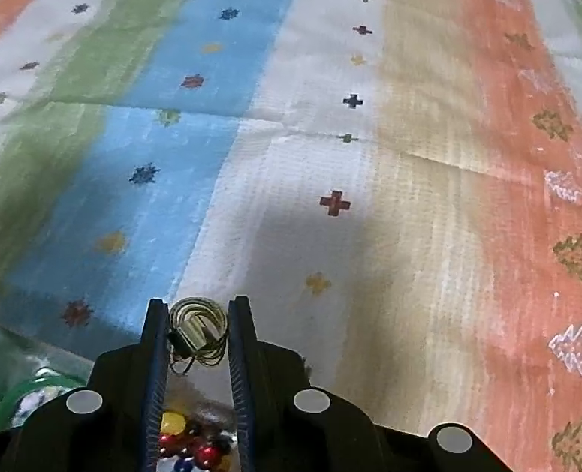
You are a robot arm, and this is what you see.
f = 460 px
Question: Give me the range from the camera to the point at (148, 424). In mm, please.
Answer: 78 mm or so.

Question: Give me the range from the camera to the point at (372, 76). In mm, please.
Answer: 393 mm or so.

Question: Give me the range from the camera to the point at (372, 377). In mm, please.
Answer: 254 mm or so.

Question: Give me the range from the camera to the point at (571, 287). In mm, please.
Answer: 288 mm or so.

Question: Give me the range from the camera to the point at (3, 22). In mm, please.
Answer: 460 mm or so.

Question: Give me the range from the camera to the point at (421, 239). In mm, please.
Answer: 303 mm or so.

